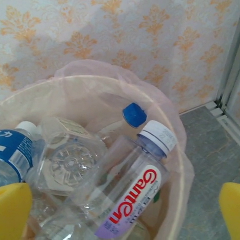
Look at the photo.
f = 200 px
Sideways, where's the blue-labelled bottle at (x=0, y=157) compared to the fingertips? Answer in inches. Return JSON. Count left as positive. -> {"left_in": 5.3}
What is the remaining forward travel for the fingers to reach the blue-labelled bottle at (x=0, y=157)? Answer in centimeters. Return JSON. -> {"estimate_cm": 10.0}
